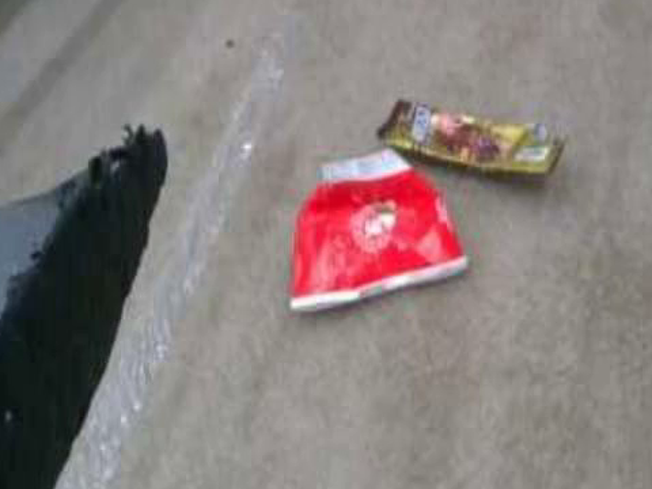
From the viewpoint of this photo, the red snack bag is 63.2 cm away.
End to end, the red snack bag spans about 14.8 cm.
